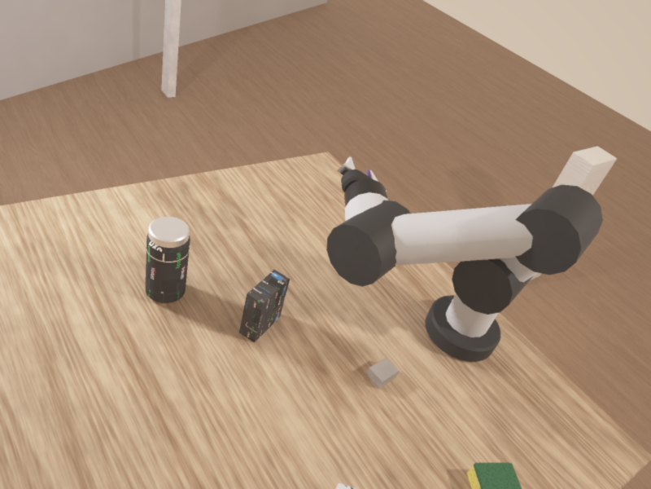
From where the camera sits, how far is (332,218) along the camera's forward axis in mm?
1129

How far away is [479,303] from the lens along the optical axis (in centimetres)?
84.1

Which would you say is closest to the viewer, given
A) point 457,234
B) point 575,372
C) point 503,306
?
point 457,234

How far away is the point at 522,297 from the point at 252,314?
6.211 feet

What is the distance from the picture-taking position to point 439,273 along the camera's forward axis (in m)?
1.073

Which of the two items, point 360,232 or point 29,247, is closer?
point 360,232

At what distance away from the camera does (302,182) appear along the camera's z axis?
1.207 m

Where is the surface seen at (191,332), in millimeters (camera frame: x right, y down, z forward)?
(-202, 133, 825)

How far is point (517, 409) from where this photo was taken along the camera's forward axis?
2.813ft

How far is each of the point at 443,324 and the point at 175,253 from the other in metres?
0.450

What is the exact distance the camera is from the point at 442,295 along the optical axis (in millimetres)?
1025

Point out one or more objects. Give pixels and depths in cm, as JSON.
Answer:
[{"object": "box", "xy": [264, 305], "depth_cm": 78.9}, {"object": "block", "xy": [382, 372], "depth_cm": 82.7}, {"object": "jar", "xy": [167, 259], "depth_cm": 79.1}]

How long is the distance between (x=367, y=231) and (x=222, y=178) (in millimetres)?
496

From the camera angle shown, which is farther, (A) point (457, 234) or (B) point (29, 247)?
(B) point (29, 247)

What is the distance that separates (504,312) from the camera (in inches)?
91.14

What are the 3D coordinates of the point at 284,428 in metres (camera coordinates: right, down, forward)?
(-0.056, 0.248, 0.740)

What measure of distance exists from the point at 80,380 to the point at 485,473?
0.550 meters

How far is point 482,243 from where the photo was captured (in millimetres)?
756
